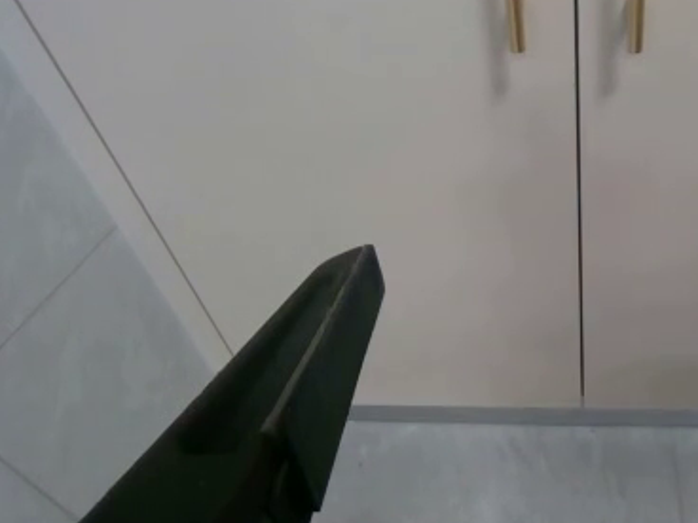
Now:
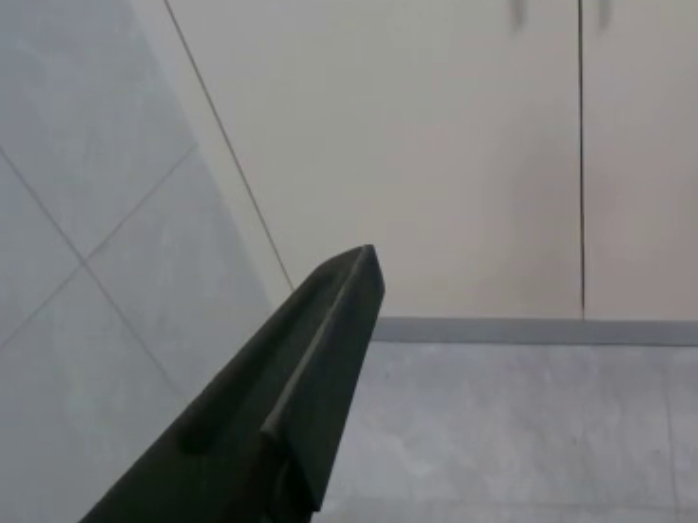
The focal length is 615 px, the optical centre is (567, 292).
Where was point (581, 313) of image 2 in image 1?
[579, 401]
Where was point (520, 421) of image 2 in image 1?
out of view
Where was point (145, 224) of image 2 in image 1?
[41, 337]
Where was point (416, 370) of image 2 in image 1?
[392, 457]
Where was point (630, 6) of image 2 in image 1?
[641, 70]
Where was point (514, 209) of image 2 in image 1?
[500, 295]
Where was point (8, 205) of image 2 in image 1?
out of view
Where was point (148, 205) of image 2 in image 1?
[46, 313]
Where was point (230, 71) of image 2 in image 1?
[145, 144]
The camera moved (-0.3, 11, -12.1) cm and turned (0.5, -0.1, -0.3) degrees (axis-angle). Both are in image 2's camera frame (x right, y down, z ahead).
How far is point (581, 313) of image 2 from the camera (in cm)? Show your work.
Match in image 1: (579, 401)
Lens distortion: small
Corrected for the turn = (579, 401) rotated by (-0.5, 0.1, 0.3) degrees = (580, 407)
Shift in y = 407 − 313 = 94 px
Pixels from centre = 407 − 292 = 115 px
Depth = (focal length × move down − pixels from centre × move ahead) ÷ shift = (615 × 11 − 115 × (-12.1)) ÷ 94 = (6765 − (-1391.5)) ÷ 94 = 8156.5 ÷ 94 = 86.8 cm
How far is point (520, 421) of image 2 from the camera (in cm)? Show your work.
Match in image 1: out of view, so can't triangulate
Estimated depth ≈ 89.1 cm
